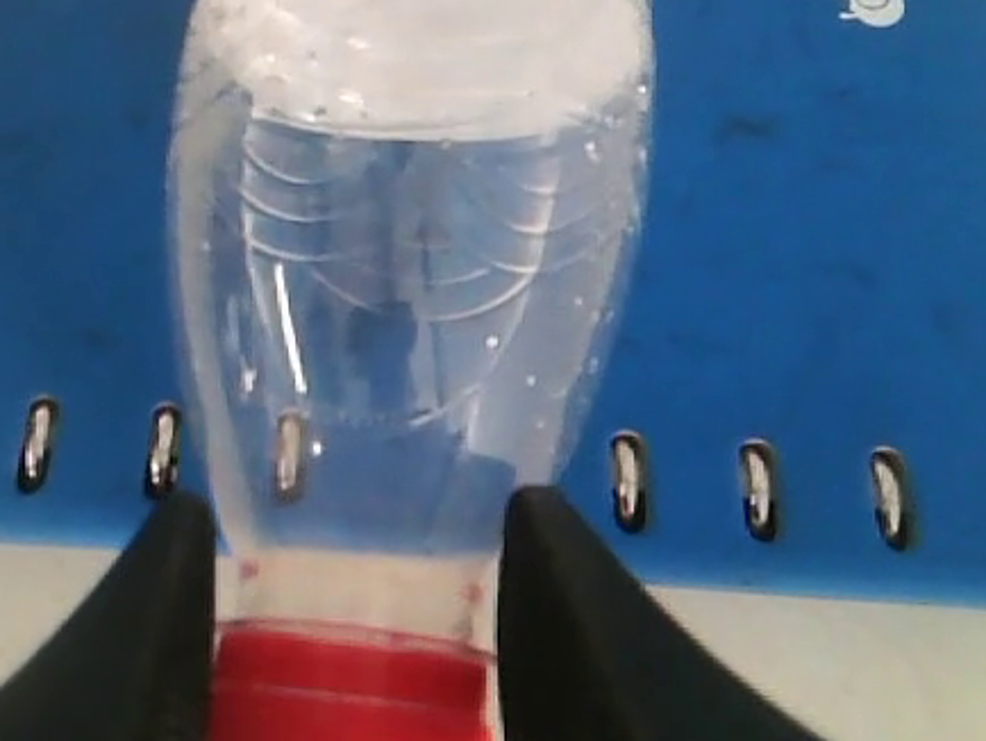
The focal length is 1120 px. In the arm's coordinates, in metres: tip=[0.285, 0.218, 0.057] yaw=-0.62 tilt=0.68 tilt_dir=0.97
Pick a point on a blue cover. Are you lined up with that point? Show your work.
Blue cover: pixel (846, 298)
Going straight down, the gripper lands at: (374, 588)
Offset right in the image ≈ 0.075 m
Offset up in the image ≈ 0.048 m
Image right, in the arm's axes = (cos(yaw), sin(yaw)) = (cos(-0.62), sin(-0.62)) = (0.814, -0.581)
Image up, in the arm's axes = (-sin(yaw), cos(yaw)) = (0.581, 0.814)
Move = offset right * image right + offset up * image up = 0.075 * (0.814, -0.581) + 0.048 * (0.581, 0.814) = (0.089, -0.005) m
New position = tip + move = (0.285, 0.218) + (0.089, -0.005) = (0.374, 0.213) m
Length of the move = sqrt(0.089^2 + (-0.005)^2) = 0.089 m
Lined up (within 0.02 m)? 0.089 >= 0.02, so no
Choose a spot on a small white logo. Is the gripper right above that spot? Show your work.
Small white logo: pixel (875, 3)
Going straight down, the gripper lands at: (374, 588)
Offset right in the image ≈ 0.088 m
Offset up in the image ≈ 0.104 m
Image right, in the arm's axes = (cos(yaw), sin(yaw)) = (cos(-0.62), sin(-0.62)) = (0.814, -0.581)
Image up, in the arm's axes = (-sin(yaw), cos(yaw)) = (0.581, 0.814)
Move = offset right * image right + offset up * image up = 0.088 * (0.814, -0.581) + 0.104 * (0.581, 0.814) = (0.132, 0.034) m
New position = tip + move = (0.285, 0.218) + (0.132, 0.034) = (0.417, 0.252) m
Length of the move = sqrt(0.132^2 + 0.034^2) = 0.136 m
Lined up (within 0.02 m)? 0.136 >= 0.02, so no
